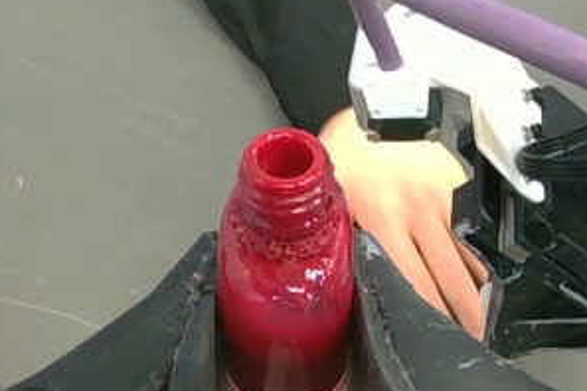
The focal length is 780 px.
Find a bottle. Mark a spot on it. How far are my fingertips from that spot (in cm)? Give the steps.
Where the fingertips would meet: pixel (287, 251), depth ≈ 14.9 cm
Bottle: pixel (287, 283), depth ≈ 10.1 cm
Ahead = object depth − fingertip depth = 10.1 − 14.9 = -4.8 cm
Right of the fingertips ≈ 0.0 cm
Down from the fingertips ≈ -0.2 cm
Straight-line distance = √(ahead² + right² + down²) = √((-4.8)² + 0.0² + (-0.2)²) = 4.8 cm
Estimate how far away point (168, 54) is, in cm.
53.5
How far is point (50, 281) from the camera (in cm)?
42.9
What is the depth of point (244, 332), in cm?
10.6
